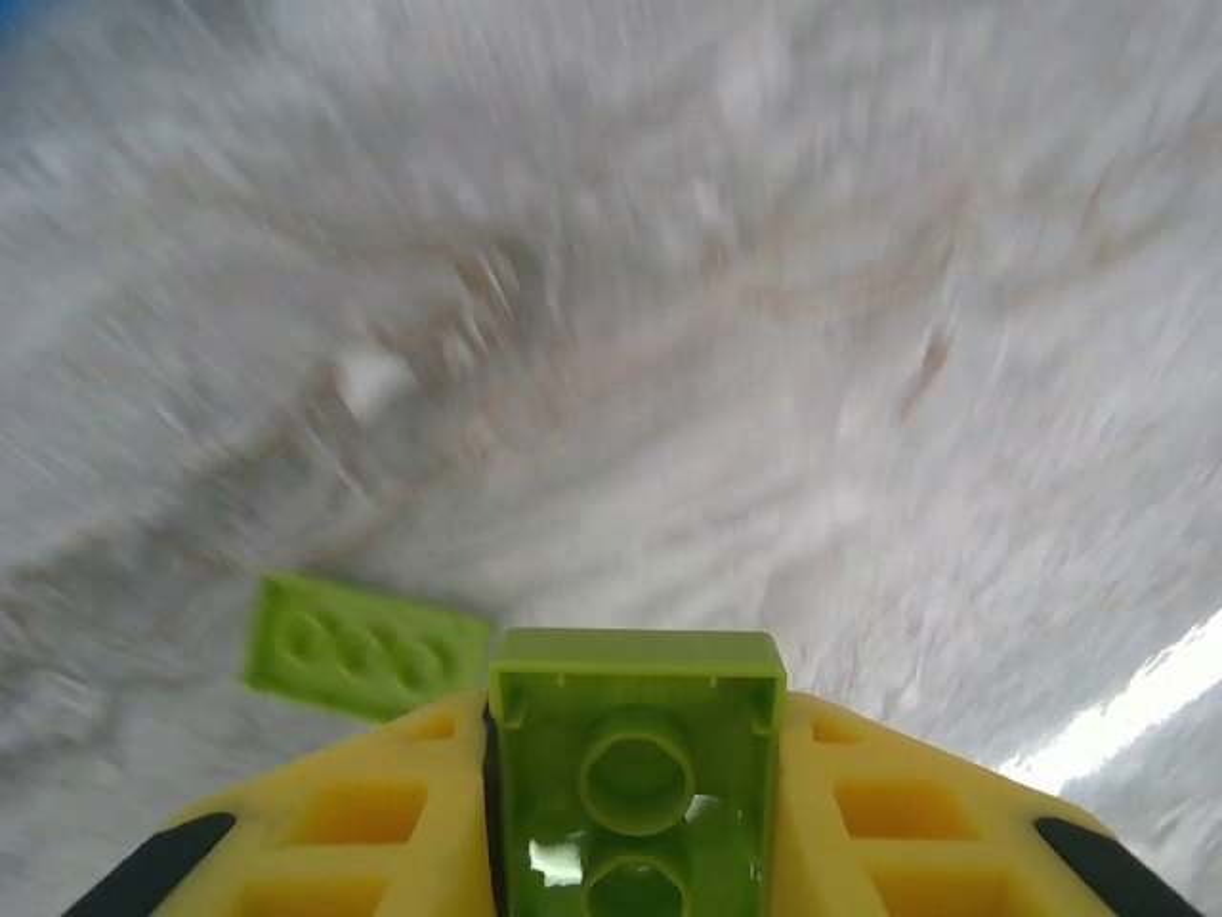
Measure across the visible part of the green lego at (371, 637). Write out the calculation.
True size: about 3.2 cm
Endpoints: (354, 714), (381, 595)
Size in the image = sqrt((381 - 354)^2 + (714 - 595)^2) = 122 px
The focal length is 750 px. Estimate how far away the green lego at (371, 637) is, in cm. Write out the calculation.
Distance = focal length * true size / size in the image = 750 * 3.2 / 122 = 19.7 cm
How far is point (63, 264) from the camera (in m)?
0.234
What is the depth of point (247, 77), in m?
0.227
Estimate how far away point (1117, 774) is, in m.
0.171
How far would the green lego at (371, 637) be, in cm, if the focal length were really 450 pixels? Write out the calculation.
Distance = focal length * true size / size in the image = 450 * 3.2 / 122 = 11.8 cm
